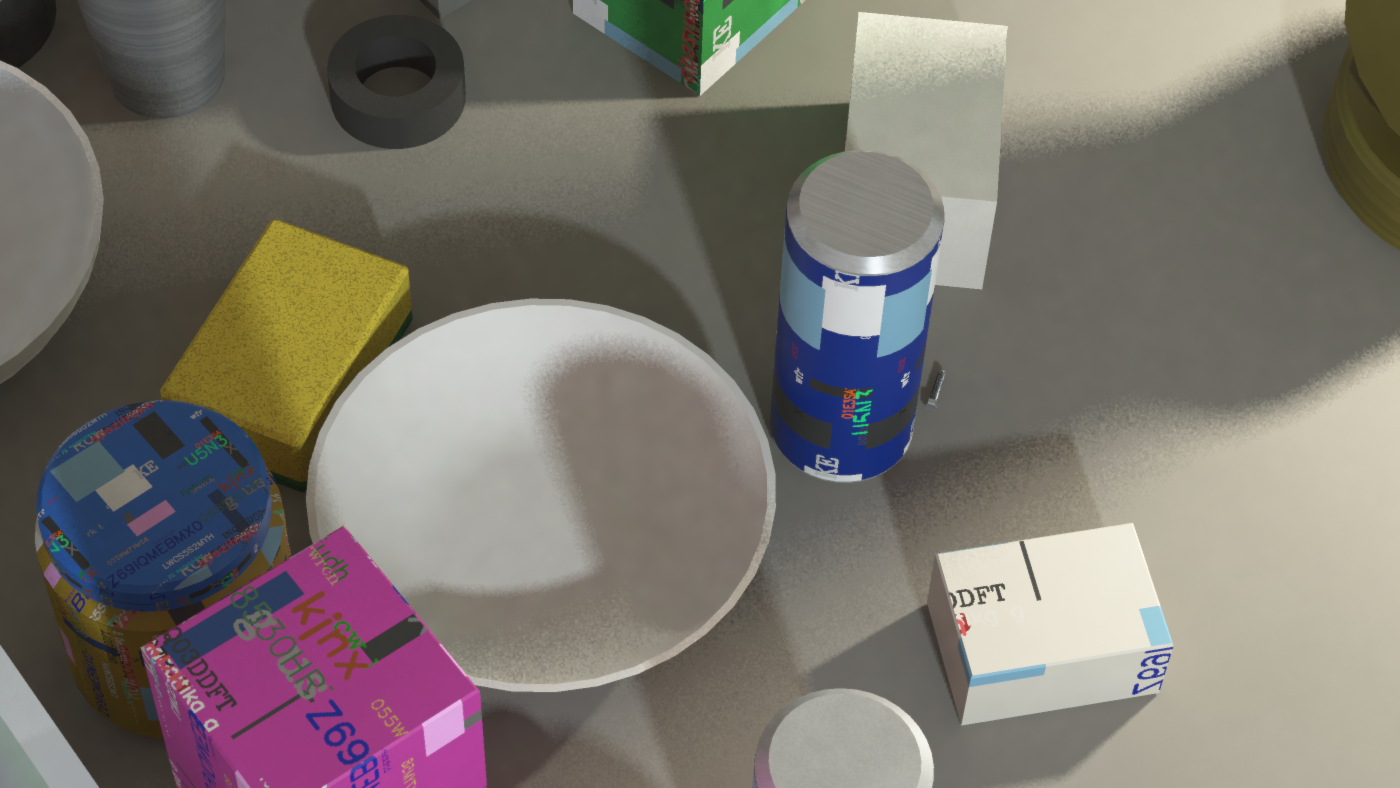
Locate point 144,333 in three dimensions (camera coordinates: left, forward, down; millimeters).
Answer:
(209, 1123, -23)

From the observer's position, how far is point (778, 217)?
45.78 inches

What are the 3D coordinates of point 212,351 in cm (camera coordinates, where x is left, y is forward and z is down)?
(17.6, 107.9, -1.5)

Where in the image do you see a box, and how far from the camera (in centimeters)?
(1048, 623), 102.1 centimeters

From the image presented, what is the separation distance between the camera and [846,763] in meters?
0.876

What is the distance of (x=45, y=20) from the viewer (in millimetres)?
1199

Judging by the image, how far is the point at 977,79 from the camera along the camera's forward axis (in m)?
1.135

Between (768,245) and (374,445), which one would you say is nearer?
(374,445)

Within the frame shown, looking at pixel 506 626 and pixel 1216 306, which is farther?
pixel 1216 306

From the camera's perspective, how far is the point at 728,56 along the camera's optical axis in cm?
119.7

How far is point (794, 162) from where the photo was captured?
46.41 inches

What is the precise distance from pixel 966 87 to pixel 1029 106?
73mm

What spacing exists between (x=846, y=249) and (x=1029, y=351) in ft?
0.544

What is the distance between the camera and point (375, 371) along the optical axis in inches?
42.27

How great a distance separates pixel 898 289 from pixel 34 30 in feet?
1.319

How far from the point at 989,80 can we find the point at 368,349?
25.7 cm

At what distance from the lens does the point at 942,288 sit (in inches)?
45.08

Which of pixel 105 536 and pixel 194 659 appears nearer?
pixel 194 659
